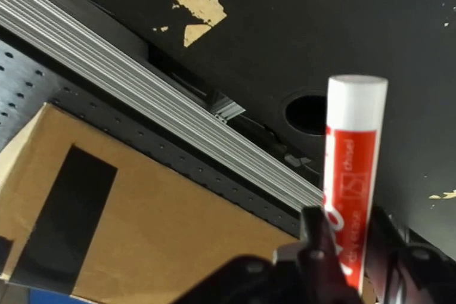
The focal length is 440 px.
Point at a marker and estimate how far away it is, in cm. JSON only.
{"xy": [352, 168], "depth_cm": 14.1}
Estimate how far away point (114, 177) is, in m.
0.43
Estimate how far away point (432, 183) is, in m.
0.61
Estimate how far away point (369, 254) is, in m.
0.15
